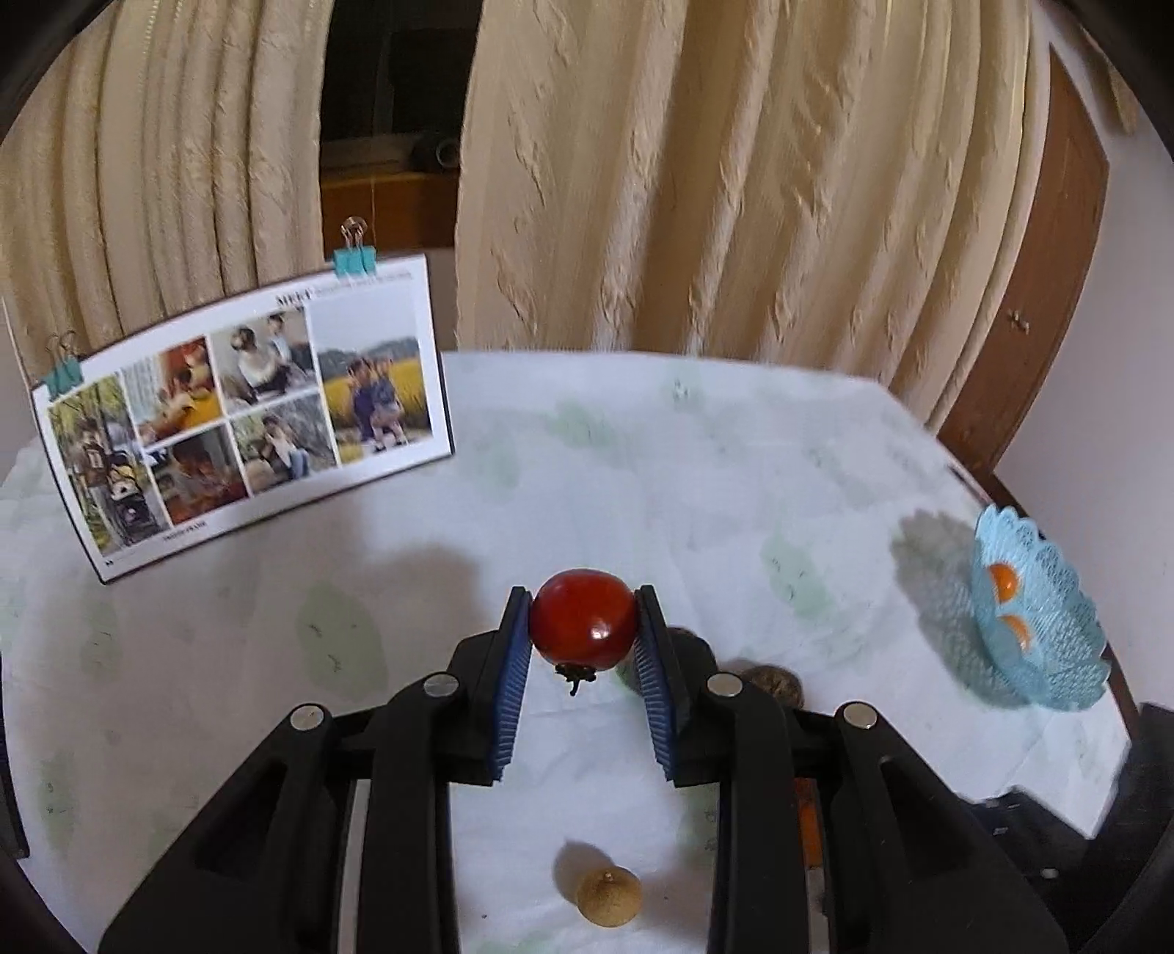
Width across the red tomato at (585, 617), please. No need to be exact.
Around 1 inch.
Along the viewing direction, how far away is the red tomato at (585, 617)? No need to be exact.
Around 4 inches.
